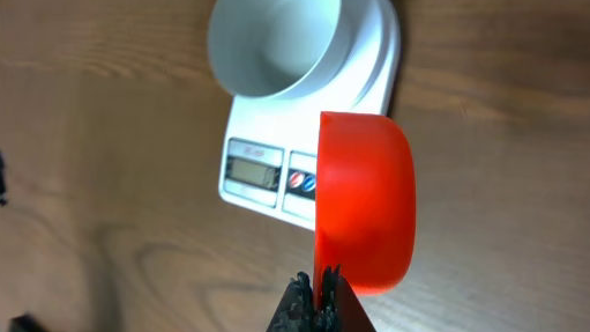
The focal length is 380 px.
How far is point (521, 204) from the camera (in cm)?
25.6
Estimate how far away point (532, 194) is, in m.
0.253
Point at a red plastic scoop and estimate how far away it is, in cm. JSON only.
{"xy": [365, 189], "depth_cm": 10.6}
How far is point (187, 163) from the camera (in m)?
0.426
